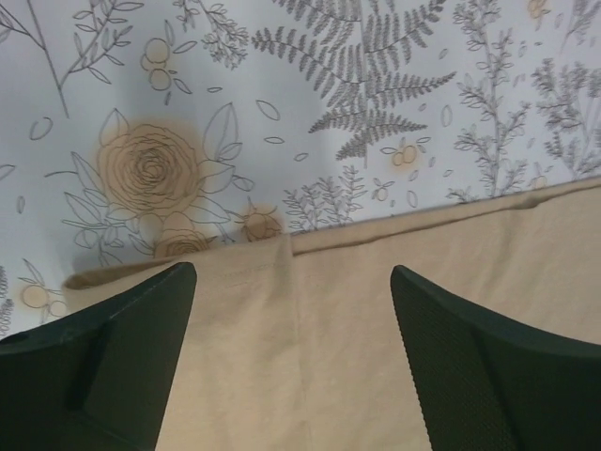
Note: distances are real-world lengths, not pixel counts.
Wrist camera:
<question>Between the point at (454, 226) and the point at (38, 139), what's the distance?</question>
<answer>8.1 inches.</answer>
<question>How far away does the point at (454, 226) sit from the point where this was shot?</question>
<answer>8.3 inches.</answer>
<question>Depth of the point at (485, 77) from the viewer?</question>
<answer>7.3 inches.</answer>
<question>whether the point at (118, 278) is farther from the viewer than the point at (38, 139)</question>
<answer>Yes.</answer>
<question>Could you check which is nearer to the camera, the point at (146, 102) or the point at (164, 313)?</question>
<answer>The point at (164, 313).</answer>
